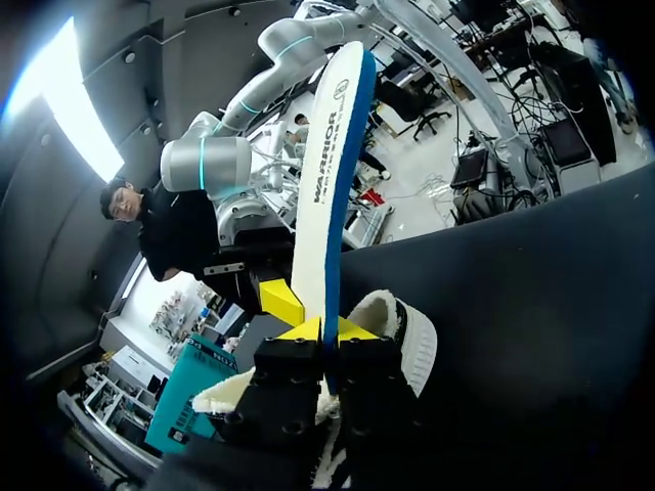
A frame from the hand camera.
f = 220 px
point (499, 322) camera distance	0.11 m
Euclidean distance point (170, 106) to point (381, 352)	3.68 m
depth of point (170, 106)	2.06 m
